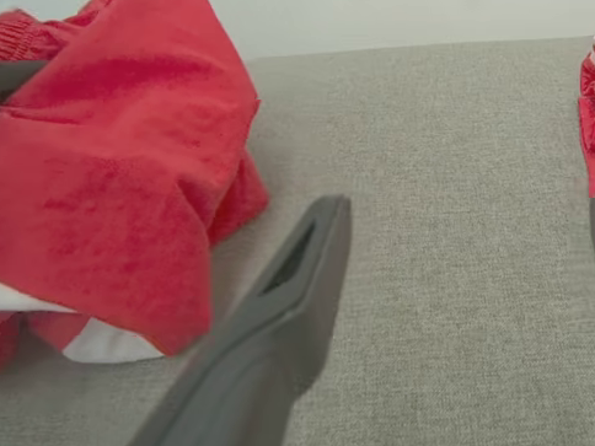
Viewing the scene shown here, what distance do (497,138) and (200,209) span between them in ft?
0.531

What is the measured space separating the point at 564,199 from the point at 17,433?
23.0 cm

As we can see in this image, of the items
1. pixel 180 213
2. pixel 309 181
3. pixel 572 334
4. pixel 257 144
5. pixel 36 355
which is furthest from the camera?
pixel 257 144

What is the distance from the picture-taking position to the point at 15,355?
27.0 centimetres

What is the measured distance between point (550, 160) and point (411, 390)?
14.8cm

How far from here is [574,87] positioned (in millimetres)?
349

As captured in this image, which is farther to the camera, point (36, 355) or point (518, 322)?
point (36, 355)

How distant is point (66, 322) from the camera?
9.61 inches

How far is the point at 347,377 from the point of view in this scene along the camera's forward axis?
22.2cm

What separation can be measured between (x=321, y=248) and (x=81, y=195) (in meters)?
0.143

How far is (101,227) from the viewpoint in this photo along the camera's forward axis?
224 mm

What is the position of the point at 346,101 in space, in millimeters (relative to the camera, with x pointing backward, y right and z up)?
(-387, 30, 78)

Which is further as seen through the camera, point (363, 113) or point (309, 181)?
point (363, 113)

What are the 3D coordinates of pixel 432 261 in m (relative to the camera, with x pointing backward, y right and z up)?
(-0.252, 0.056, -0.016)

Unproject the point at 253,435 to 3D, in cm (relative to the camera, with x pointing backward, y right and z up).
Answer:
(-7.7, -0.5, -2.5)

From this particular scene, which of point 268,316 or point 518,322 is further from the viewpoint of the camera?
point 518,322

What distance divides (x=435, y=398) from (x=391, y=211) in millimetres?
100

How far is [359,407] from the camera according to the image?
0.213m

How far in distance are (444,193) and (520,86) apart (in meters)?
0.127

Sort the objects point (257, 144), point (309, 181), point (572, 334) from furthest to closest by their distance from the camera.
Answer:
1. point (257, 144)
2. point (309, 181)
3. point (572, 334)

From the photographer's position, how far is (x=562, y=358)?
0.203 m

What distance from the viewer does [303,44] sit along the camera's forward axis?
0.661 metres

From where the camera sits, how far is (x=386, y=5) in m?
0.618
